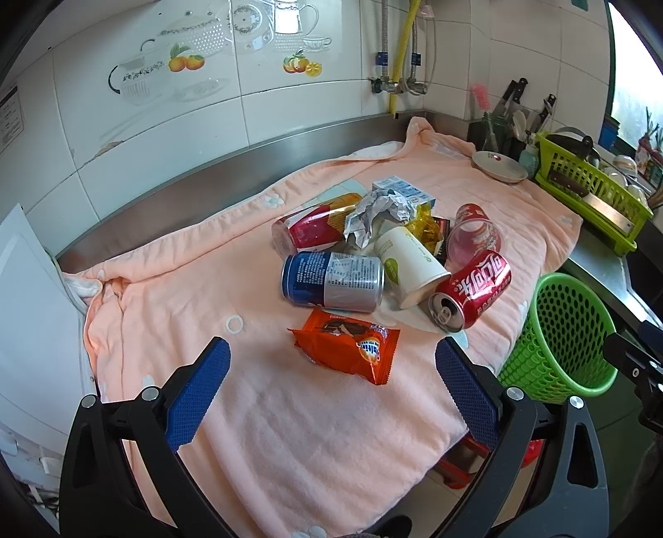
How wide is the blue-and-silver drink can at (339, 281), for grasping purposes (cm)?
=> 6.6 centimetres.
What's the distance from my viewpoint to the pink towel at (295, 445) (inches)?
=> 7.8 inches.
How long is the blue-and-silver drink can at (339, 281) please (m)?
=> 0.113 metres.
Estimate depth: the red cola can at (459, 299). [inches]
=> 9.7 inches.
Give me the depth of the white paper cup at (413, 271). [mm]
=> 270 millimetres.
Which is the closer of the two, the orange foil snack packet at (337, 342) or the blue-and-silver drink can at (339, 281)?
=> The orange foil snack packet.
